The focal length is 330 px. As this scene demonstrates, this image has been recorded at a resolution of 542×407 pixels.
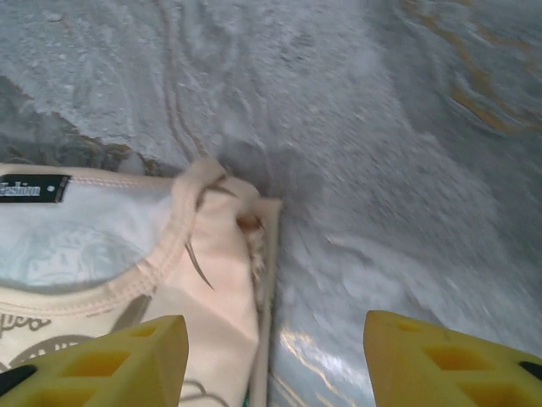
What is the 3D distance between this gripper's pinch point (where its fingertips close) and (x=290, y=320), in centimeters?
6.2

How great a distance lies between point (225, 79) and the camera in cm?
15.5

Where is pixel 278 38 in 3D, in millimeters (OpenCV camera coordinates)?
(3, -73, 145)

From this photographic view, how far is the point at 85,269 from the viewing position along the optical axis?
0.146 metres

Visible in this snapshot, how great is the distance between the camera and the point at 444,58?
4.88 inches

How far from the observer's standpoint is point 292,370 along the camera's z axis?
0.503ft

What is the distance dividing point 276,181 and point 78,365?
10.2 cm

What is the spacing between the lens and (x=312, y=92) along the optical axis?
142 millimetres

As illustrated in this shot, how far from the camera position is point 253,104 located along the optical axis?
15.1 centimetres

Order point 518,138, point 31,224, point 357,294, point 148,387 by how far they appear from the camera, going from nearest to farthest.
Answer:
1. point 148,387
2. point 518,138
3. point 357,294
4. point 31,224

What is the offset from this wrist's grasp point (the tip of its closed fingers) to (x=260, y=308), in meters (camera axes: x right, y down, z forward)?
(-0.006, 0.009, 0.049)

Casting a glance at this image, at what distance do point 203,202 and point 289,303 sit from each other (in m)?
0.062

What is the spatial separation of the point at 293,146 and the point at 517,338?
0.375 ft

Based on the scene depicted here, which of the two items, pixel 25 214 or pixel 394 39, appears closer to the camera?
pixel 394 39

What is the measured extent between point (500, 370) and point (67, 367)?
8.3 cm

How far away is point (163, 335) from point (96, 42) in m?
0.172

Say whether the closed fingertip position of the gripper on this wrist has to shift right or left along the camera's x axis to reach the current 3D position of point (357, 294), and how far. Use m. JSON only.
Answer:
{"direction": "right", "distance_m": 0.035}

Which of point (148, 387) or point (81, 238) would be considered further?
point (81, 238)

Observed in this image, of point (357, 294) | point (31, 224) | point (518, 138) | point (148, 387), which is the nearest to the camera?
point (148, 387)

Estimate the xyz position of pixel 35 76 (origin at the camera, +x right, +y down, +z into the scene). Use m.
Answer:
(-0.142, -0.076, 0.196)

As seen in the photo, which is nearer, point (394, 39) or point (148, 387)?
point (148, 387)

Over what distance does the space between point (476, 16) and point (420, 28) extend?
0.061 feet

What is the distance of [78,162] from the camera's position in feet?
0.621

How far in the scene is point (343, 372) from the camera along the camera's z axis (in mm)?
145

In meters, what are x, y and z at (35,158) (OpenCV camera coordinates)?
(-0.146, -0.028, 0.201)

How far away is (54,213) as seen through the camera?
158 mm

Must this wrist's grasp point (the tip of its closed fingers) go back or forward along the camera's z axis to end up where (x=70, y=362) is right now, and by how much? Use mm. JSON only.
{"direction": "back", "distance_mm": 27}
